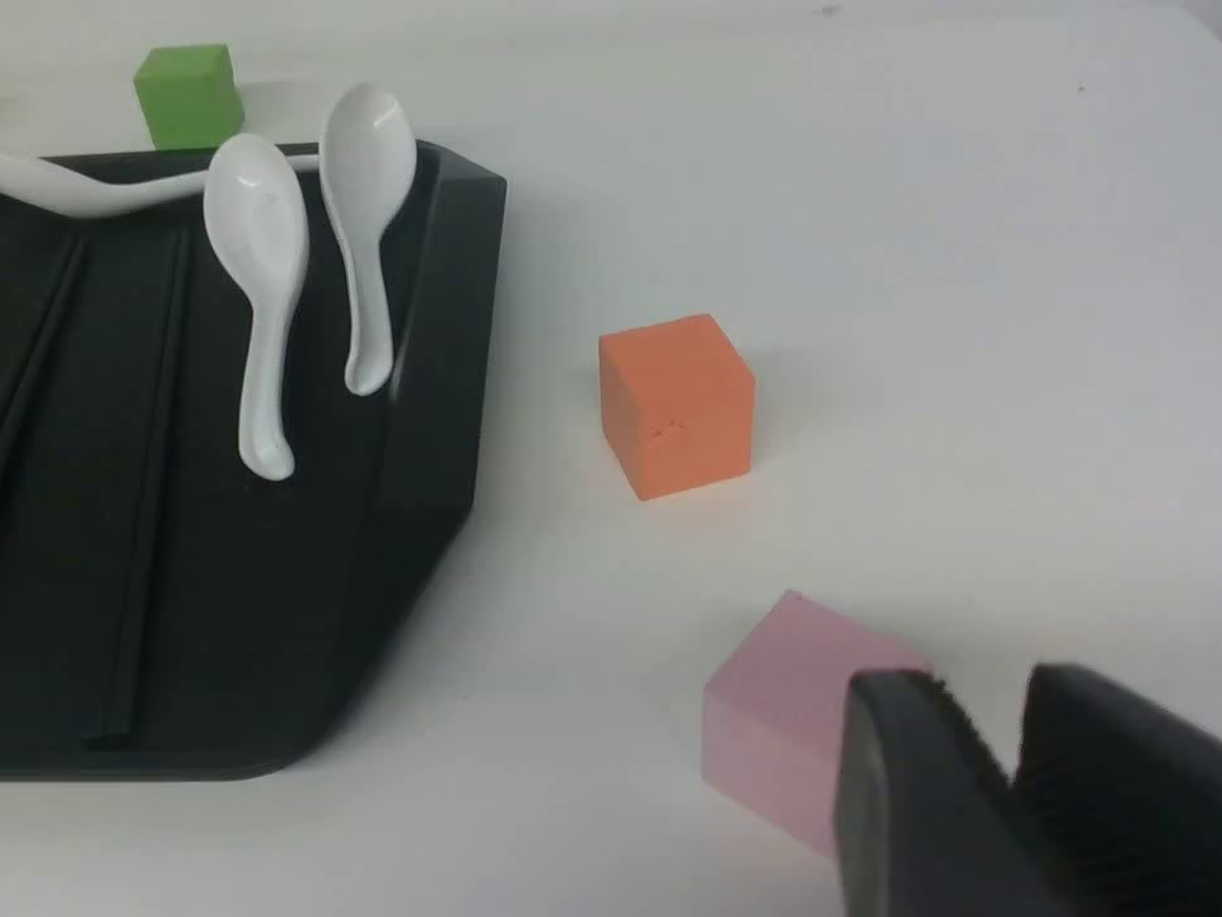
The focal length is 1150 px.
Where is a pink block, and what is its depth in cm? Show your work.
Position in the image: (779, 715)
Opposite edges: (750, 811), (848, 617)
Size in pixels = sqrt((848 - 750)**2 + (811 - 617)**2) = 217 px
Physical size ~ 4.5 cm
Depth = focal length * physical size / size in pixels = 1150 * 4.5 / 217 = 23.8 cm
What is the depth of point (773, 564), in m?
0.29
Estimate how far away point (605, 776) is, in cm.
25.4
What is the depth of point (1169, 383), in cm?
32.7
